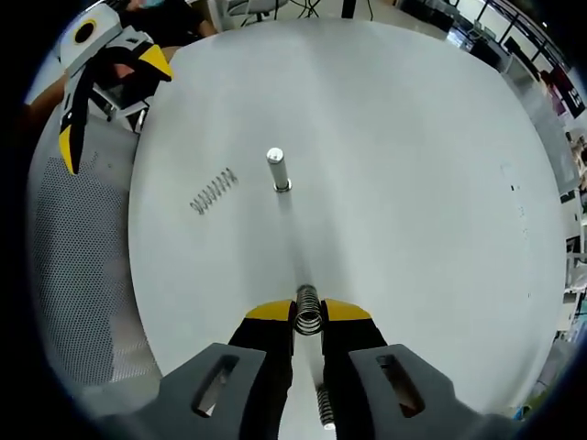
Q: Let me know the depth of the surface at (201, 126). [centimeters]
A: 19.7 centimeters
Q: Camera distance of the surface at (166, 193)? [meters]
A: 0.178 meters
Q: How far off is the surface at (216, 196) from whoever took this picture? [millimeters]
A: 176 millimeters
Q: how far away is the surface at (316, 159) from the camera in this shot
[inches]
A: 7.3 inches
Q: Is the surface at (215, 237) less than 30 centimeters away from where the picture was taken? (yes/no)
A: yes
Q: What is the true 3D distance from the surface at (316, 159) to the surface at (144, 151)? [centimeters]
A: 23.4 centimeters
